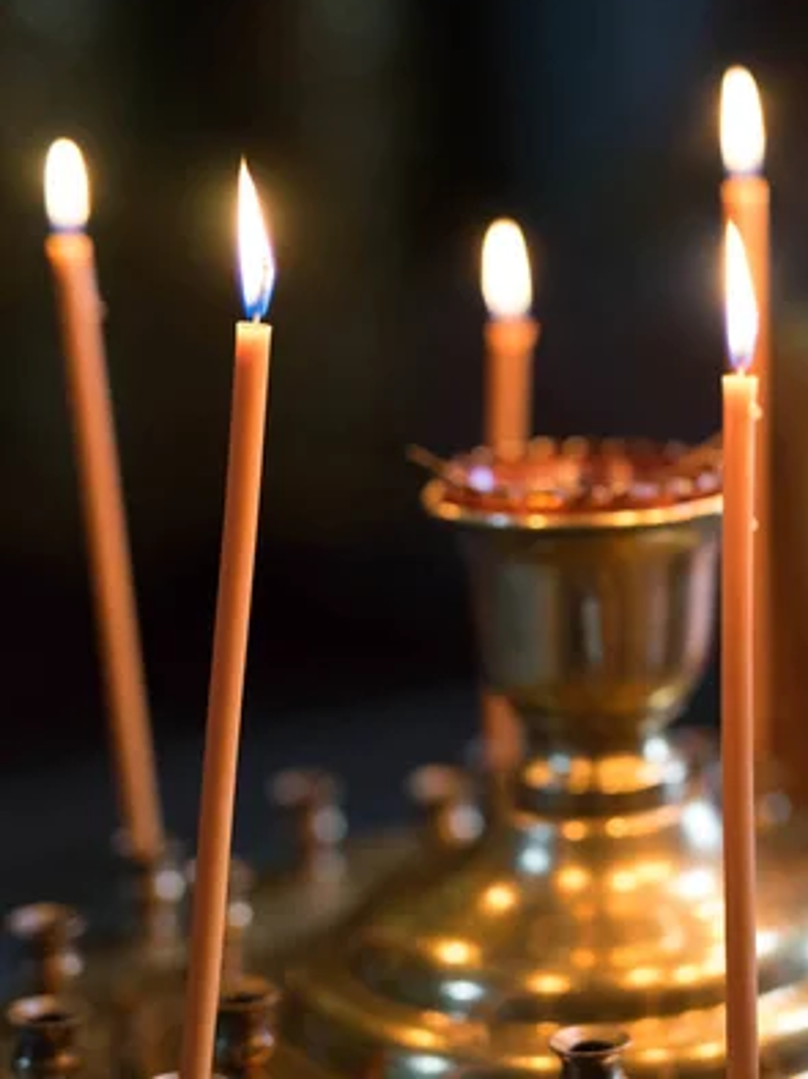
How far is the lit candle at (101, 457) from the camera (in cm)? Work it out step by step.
Edge pixels: (60, 138), (142, 866)
Physical size ≈ 14.6 cm
Size in the image = sqrt((142 - 60)^2 + (866 - 138)^2) = 733 px
Focal length ≈ 4820 px
Depth = focal length * physical size / size in the image = 4820 * 14.6 / 733 = 96.0 cm
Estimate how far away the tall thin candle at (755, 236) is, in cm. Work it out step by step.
Edge pixels: (751, 76), (760, 752)
Physical size ≈ 13.8 cm
Size in the image = sqrt((760 - 751)^2 + (752 - 76)^2) = 676 px
Depth = focal length * physical size / size in the image = 4820 * 13.8 / 676 = 98.4 cm
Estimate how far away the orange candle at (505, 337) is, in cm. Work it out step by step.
Edge pixels: (506, 218), (514, 455)
Physical size ≈ 4.8 cm
Size in the image = sqrt((514 - 506)^2 + (455 - 218)^2) = 237 px
Depth = focal length * physical size / size in the image = 4820 * 4.8 / 237 = 97.6 cm
